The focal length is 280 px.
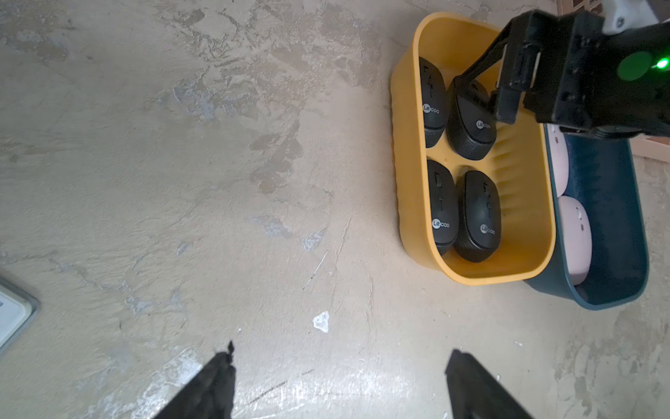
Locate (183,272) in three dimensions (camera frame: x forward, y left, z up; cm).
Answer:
(23.2, 11.9, -4.7)

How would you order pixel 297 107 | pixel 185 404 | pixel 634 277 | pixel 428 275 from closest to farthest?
pixel 185 404 < pixel 297 107 < pixel 428 275 < pixel 634 277

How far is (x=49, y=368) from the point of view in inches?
7.92

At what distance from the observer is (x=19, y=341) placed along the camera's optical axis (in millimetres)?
198

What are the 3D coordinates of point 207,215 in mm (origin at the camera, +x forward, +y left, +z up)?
(243, 105, -4)

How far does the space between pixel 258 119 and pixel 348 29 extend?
0.141 metres

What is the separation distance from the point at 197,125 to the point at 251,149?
47 millimetres

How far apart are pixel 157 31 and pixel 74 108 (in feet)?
0.285

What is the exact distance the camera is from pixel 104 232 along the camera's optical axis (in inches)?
8.63

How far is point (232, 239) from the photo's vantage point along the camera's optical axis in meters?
0.246

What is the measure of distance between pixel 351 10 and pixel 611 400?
1.916 feet

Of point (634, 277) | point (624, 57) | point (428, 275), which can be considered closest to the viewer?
point (624, 57)

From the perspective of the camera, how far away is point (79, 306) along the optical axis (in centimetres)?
21.0

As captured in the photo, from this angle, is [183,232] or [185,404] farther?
[183,232]

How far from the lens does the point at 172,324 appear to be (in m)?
0.226

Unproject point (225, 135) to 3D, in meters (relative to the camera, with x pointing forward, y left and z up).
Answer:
(0.255, 0.096, 0.061)

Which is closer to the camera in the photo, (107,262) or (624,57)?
(624,57)

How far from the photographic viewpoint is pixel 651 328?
0.427 m

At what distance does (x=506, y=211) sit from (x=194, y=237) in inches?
12.70

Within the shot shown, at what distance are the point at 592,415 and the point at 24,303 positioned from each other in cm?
59.8

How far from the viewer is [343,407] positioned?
0.260m

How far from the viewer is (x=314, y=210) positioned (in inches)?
10.72
